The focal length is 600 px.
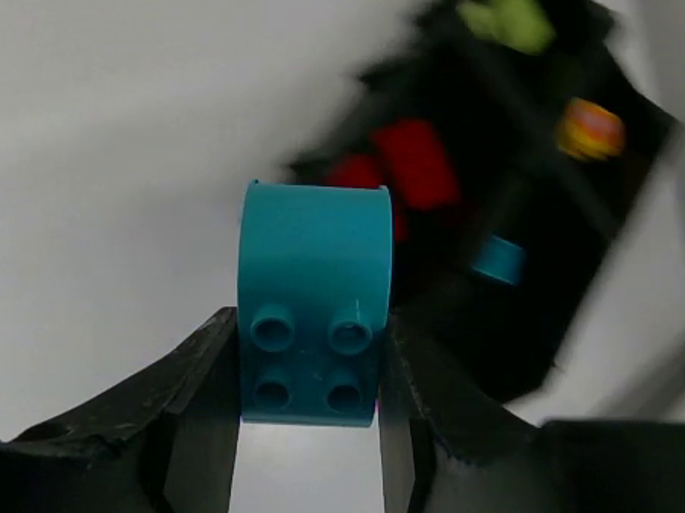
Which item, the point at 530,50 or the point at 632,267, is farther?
the point at 632,267

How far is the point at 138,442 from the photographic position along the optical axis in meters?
0.068

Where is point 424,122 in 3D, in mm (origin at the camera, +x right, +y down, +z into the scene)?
(61, -100, 446)

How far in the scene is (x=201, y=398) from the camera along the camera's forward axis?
95mm

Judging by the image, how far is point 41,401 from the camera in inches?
12.88

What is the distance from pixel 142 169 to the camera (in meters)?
0.354

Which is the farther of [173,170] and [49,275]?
[173,170]

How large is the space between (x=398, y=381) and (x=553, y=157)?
367mm

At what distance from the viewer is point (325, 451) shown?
42.4 centimetres

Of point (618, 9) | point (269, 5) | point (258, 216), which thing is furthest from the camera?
point (618, 9)

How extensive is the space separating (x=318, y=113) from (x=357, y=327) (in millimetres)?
308

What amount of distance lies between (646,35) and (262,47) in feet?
1.461

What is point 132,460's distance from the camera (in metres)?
0.064

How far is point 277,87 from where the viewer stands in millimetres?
400

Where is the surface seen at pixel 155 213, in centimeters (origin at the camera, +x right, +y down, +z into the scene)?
(-11.3, -2.6, 35.9)

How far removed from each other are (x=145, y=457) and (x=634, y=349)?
25.27 inches

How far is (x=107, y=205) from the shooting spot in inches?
13.55

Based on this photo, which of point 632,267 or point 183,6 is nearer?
point 183,6

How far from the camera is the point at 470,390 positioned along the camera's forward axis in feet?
0.304

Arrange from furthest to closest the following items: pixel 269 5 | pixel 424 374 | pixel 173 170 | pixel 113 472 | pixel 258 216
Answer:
pixel 269 5, pixel 173 170, pixel 258 216, pixel 424 374, pixel 113 472

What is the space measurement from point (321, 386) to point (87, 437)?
0.235 feet

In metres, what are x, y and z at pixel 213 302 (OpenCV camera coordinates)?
(-0.082, 0.029, 0.379)

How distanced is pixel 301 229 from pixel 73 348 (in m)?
0.259
